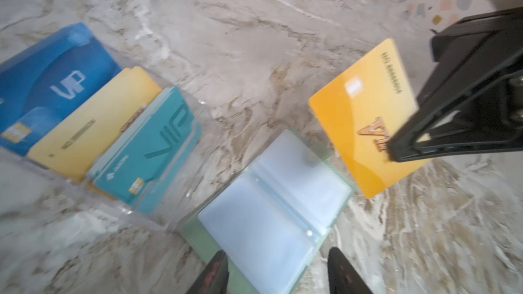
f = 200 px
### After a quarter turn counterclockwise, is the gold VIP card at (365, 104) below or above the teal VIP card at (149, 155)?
Above

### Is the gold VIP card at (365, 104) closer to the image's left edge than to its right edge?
No

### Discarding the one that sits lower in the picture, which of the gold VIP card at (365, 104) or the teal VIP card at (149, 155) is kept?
The gold VIP card

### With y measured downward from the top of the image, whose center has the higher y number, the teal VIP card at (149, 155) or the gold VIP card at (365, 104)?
The teal VIP card

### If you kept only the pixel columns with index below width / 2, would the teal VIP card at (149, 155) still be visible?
Yes

